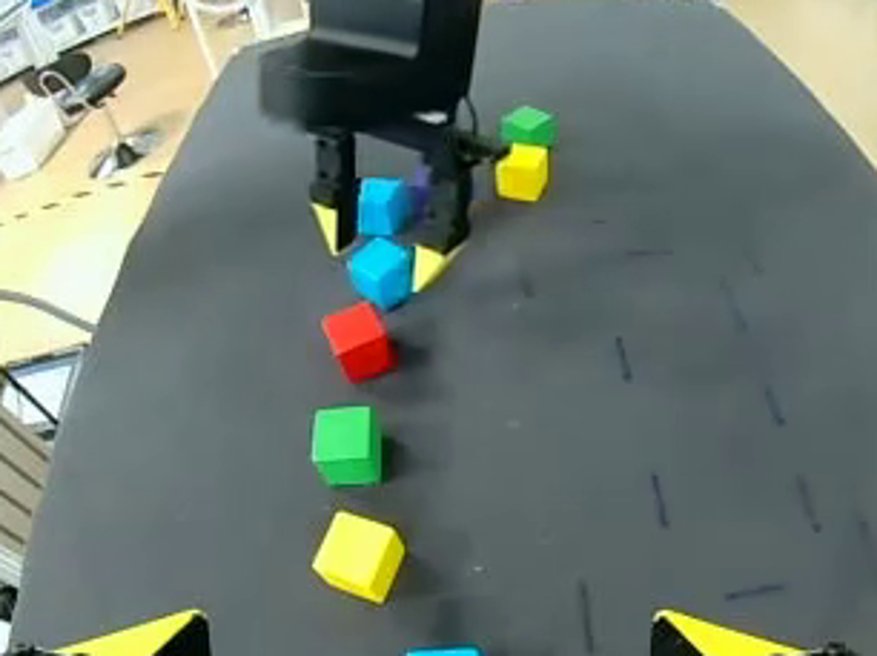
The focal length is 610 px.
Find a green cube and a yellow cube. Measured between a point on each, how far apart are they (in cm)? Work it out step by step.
Green cube: at (348, 431), depth ≈ 30.3 cm
Yellow cube: at (359, 557), depth ≈ 26.5 cm
Gap in the image plane ≈ 5.7 cm
Depth gap = 30.3 − 26.5 = 3.8 cm
Distance = √(gap in the image plane² + depth gap²) = √(5.7² + 3.8²) = 6.9 cm
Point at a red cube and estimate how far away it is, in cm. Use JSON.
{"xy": [353, 330], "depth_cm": 34.0}
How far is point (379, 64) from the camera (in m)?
0.238
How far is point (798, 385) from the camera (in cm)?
31.9
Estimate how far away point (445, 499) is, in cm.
30.9
